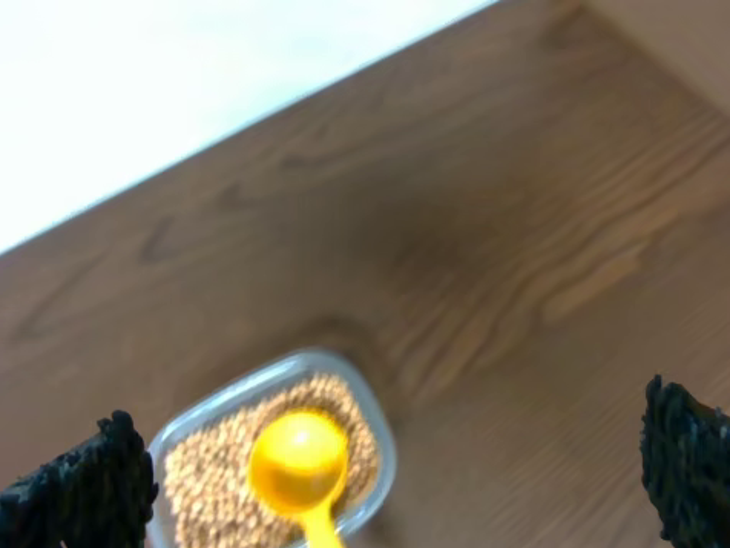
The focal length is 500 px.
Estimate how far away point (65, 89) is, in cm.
42.5
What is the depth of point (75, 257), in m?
0.503
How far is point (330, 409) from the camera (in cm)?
35.9
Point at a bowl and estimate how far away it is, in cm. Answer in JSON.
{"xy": [307, 363], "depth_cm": 34.7}
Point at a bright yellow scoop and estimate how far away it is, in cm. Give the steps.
Pixel: (296, 473)
Edges: (248, 479), (343, 483)
Apparent span = √((343 - 248)² + (483 - 479)²) = 95 px
Real span ≈ 6.3 cm
Distance = focal length × real span / apparent span = 500 × 6.3 / 95 = 33.2 cm
